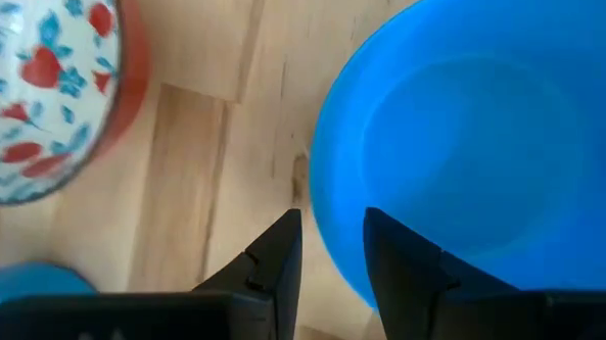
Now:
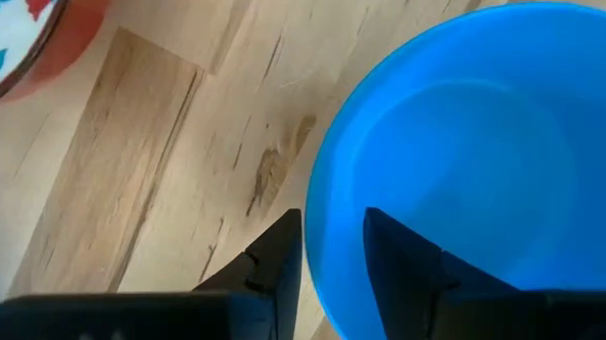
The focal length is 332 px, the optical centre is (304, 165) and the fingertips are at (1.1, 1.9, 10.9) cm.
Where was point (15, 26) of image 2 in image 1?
[92, 103]
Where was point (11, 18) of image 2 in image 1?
[88, 99]
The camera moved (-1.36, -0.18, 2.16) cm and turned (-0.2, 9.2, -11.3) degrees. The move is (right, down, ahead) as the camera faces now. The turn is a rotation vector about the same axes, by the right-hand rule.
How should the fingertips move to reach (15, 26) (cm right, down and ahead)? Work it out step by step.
Same point in image 1: (92, 103)
Lens distortion: small
With the camera's turn undone = (92, 103) rotated by (0.2, -9.2, 11.3) degrees = (27, 43)
Parallax in y = 43 − 26 = 17 px
Pixels from centre = 43 − 165 = -122 px
Depth = (focal length × move down − pixels from centre × move ahead) / parallax = (332 × (-0.18) − (-122) × 2.16) / 17 = (-59.76 − (-263.52)) / 17 = 203.76 / 17 = 12.0 cm
Right of the camera ≈ -10.6 cm
Down from the camera ≈ -5.1 cm
Offset = (right, down, depth) − fingertips = (-10.6, -5.1, 12.0) − (1.1, 1.9, 10.9) = (-11.7, -7.0, 1.1) cm
Between the fingers? no
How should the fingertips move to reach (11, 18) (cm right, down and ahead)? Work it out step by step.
Same point in image 1: (88, 99)
Lens distortion: small
With the camera's turn undone = (88, 99) rotated by (0.2, -9.2, 11.3) degrees = (23, 37)
Parallax in y = 37 − 18 = 19 px
Pixels from centre = 37 − 165 = -128 px
Depth = (focal length × move down − pixels from centre × move ahead) / parallax = (332 × (-0.18) − (-128) × 2.16) / 19 = (-59.76 − (-276.48)) / 19 = 216.72 / 19 = 11.4 cm
Right of the camera = (x − centre x) × depth / focal length = (11 − 304) × 11.4 / 332 = -10.1 cm
Down from the camera = (y − centre y) × depth / focal length = (18 − 165) × 11.4 / 332 = -5.0 cm
Offset = (right, down, depth) − fingertips = (-10.1, -5.0, 11.4) − (1.1, 1.9, 10.9) = (-11.2, -6.9, 0.5) cm
Between the fingers? no
